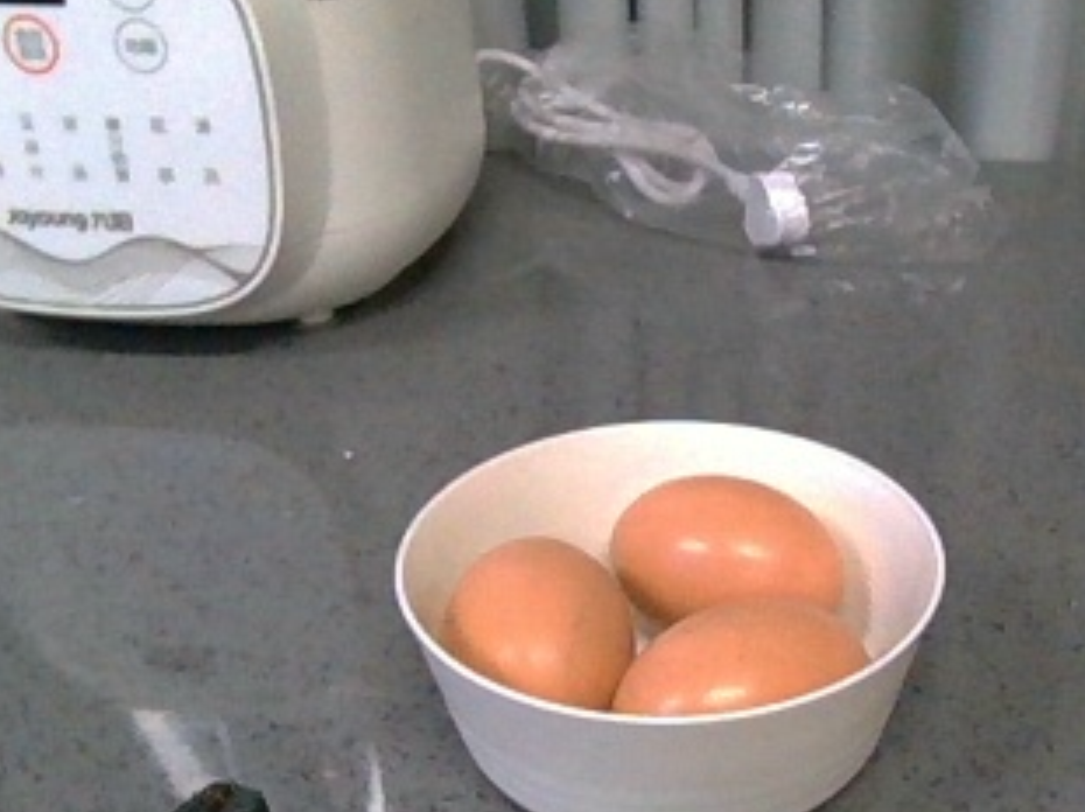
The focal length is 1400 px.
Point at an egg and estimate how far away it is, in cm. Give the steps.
Pixel: (537, 617)
Opposite edges: (464, 578), (627, 660)
Apparent span = sqrt((627 - 464)^2 + (660 - 578)^2) = 182 px
Physical span ≈ 4.1 cm
Depth = focal length * physical span / apparent span = 1400 * 4.1 / 182 = 31.5 cm
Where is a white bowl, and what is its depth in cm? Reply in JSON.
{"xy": [684, 782], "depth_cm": 26.8}
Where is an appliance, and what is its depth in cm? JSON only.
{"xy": [148, 5], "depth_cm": 43.1}
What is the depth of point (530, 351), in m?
0.510
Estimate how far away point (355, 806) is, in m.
0.302
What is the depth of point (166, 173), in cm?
45.7
